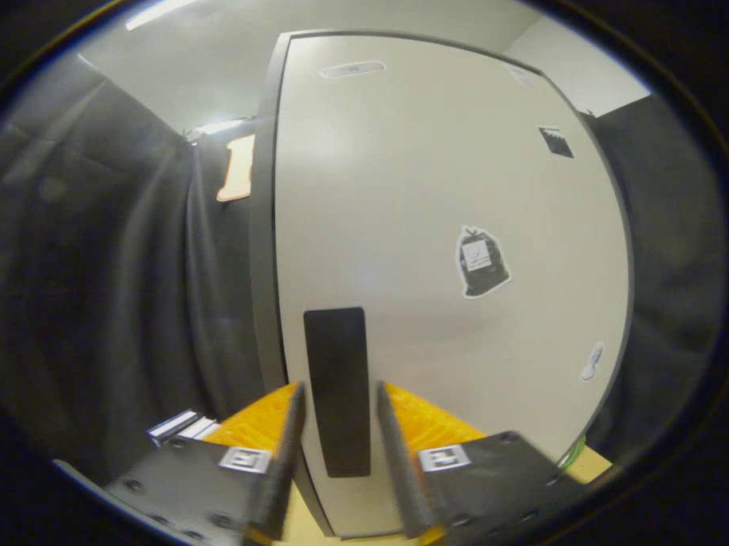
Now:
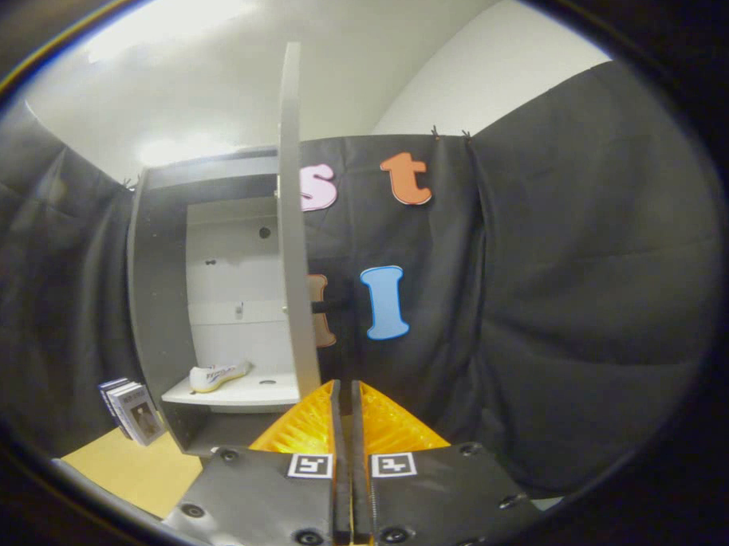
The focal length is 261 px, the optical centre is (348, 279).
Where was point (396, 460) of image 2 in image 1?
on the gripper
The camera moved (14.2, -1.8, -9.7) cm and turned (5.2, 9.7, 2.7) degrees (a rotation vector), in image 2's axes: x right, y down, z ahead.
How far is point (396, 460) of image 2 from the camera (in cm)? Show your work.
Same point in image 1: it moves with the camera, so can't triangulate
Depth ≈ 6.1 cm
